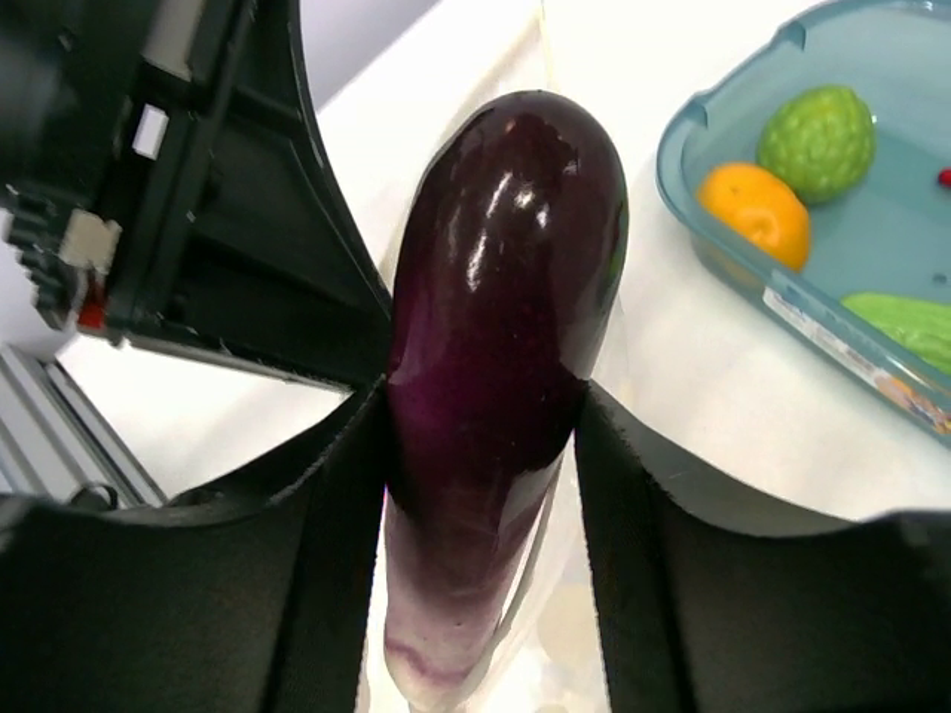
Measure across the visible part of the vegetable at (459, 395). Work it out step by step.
Physical size ≈ 4.2 cm
Opposite edges: (387, 379), (573, 421)
Apparent size = √((573 − 387)² + (421 − 379)²) = 191 px
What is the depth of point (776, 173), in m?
0.419
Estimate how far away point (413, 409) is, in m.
0.119
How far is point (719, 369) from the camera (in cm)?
40.1
